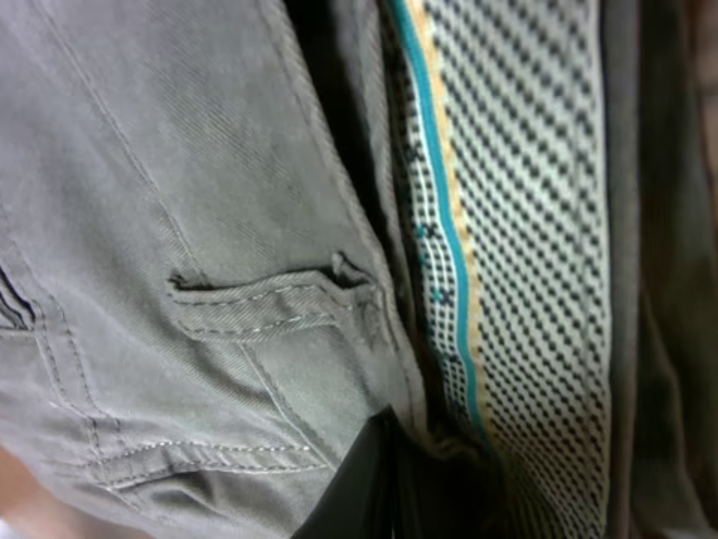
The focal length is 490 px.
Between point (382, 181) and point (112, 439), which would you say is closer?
point (382, 181)

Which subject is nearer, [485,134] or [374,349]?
[485,134]

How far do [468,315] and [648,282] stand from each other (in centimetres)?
2.6

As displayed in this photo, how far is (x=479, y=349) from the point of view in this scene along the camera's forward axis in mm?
79

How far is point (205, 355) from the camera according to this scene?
0.395ft

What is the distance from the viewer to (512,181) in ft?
0.21

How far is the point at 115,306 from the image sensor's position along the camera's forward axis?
13.4 centimetres

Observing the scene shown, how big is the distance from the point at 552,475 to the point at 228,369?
75 mm

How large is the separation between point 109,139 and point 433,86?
0.08 meters

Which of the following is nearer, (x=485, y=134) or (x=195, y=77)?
(x=485, y=134)

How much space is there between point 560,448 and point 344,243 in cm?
5.0

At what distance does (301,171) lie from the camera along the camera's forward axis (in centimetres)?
8.6

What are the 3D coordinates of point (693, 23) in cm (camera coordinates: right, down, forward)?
(3.6, -2.6, 4.9)

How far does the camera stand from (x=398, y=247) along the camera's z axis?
0.08 m

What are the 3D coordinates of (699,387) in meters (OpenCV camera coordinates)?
(0.048, 0.017, 0.065)

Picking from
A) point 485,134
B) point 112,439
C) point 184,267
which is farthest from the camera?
point 112,439

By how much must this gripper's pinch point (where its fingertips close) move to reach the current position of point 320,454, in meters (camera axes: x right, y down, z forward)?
(-0.015, 0.008, 0.019)

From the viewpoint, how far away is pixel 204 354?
121 mm

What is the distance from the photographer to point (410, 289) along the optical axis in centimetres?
8.3

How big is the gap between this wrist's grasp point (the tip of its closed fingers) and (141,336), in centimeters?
7.6

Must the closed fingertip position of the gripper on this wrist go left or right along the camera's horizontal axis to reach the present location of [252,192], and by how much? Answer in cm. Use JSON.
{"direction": "left", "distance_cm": 2.7}

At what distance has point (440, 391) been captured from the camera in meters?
0.09

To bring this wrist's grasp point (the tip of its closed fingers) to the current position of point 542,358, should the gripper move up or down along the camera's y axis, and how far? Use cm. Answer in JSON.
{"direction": "up", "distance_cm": 2.1}

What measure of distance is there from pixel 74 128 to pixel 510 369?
0.11 m

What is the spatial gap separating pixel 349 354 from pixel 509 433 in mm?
33

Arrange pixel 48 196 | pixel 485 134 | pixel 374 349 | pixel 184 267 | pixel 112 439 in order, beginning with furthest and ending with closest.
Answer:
pixel 112 439 > pixel 48 196 > pixel 184 267 > pixel 374 349 > pixel 485 134

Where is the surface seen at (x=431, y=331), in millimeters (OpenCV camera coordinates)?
(13, 11, 83)
